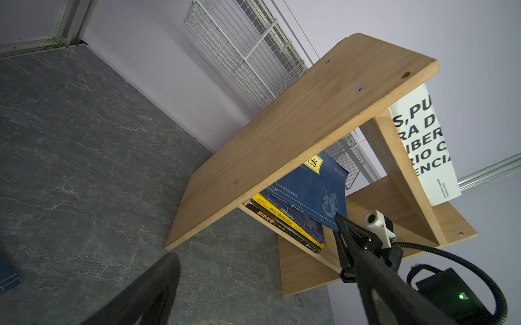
Operator: If the arm drove the camera straight at either of the thick white book at pixel (x=415, y=120) or the navy book at pixel (x=310, y=188) at the same speed, which would leave more time to stop before impact?
Robot: the navy book
Operator: From the camera's viewpoint, on which side of the thick white book at pixel (x=415, y=120) is the navy book at pixel (x=310, y=188) located: right or left?
Robot: left
Operator: Which way, left or right, should the view swing so the shot moves off the navy book at pixel (x=310, y=188) and onto the thick white book at pixel (x=415, y=120)?
Robot: right
Operator: Suppose we store range-from-camera for the navy book at pixel (x=310, y=188) and the thick white book at pixel (x=415, y=120). Which gets the minimum of the two ranges, the navy book at pixel (x=310, y=188) or the thick white book at pixel (x=415, y=120)?
Robot: the thick white book
